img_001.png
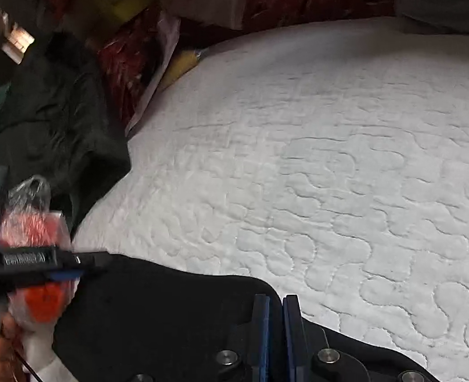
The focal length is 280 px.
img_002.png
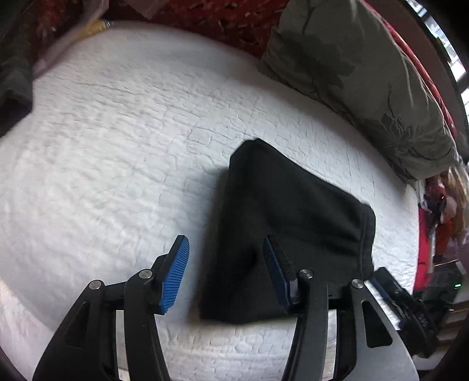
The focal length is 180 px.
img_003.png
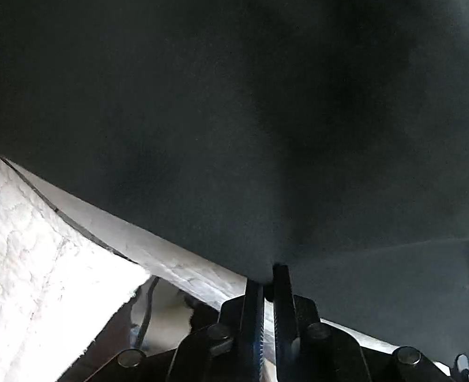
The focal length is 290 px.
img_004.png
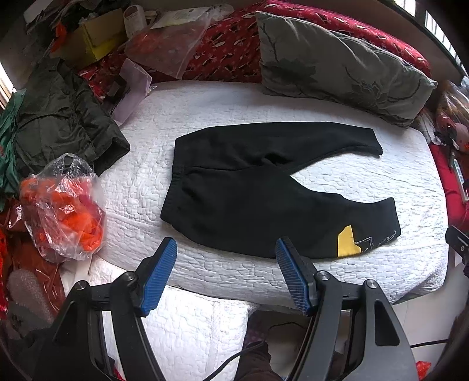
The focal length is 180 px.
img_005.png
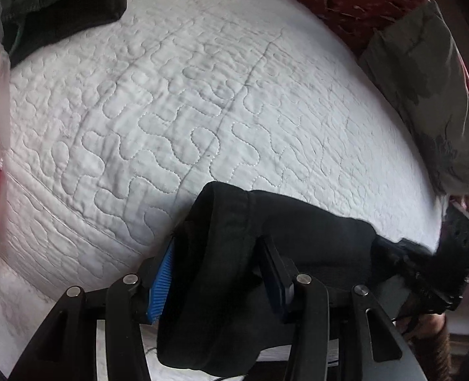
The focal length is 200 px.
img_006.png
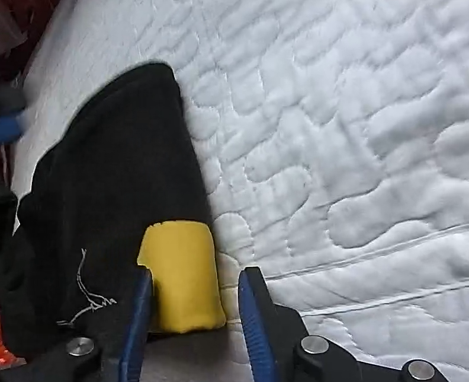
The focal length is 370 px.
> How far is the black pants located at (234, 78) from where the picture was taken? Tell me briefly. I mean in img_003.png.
I'd estimate 12.4 cm.
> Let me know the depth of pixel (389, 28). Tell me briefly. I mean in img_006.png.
10.1 cm.
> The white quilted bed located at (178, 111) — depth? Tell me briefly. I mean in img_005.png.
I'd say 13.7 cm.
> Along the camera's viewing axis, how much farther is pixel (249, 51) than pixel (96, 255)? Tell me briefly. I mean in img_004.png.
Something like 7.1 cm.
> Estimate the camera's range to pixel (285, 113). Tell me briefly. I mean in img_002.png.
Looks like 28.8 cm.
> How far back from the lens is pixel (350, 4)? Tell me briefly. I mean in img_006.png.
About 11.2 cm from the camera.
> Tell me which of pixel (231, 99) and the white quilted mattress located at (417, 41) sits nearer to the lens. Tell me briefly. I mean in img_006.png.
Closer: the white quilted mattress located at (417, 41)
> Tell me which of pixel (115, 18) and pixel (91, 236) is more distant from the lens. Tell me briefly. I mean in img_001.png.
Pixel (115, 18) is deeper.
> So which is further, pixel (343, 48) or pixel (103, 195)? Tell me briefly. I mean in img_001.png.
Probably pixel (103, 195).
